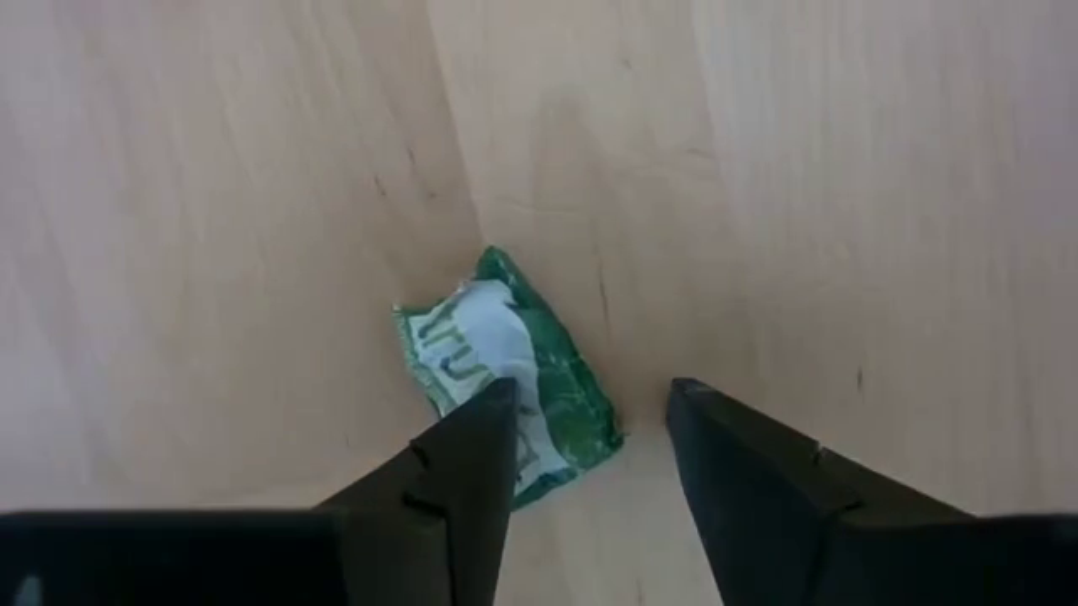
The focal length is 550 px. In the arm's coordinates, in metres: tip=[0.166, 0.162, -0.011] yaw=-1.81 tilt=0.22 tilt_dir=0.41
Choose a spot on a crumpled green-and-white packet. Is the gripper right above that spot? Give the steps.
Crumpled green-and-white packet: pixel (529, 357)
Going straight down, the gripper lands at: (594, 398)
Gap right in the image: about -0.012 m
Gap up in the image: about 0.010 m
Image right, in the arm's axes = (cos(yaw), sin(yaw)) = (cos(-1.81), sin(-1.81)) = (-0.237, -0.972)
Image up, in the arm's axes = (-sin(yaw), cos(yaw)) = (0.972, -0.237)
Move = gap right * image right + gap up * image up = -0.012 * (-0.237, -0.972) + 0.010 * (0.972, -0.237) = (0.013, 0.009) m
New position = tip + move = (0.166, 0.162) + (0.013, 0.009) = (0.179, 0.171) m
Distance to move = sqrt(0.013^2 + 0.009^2) = 0.016 m
Lined up (within 0.02 m)? 0.016 < 0.02, so yes
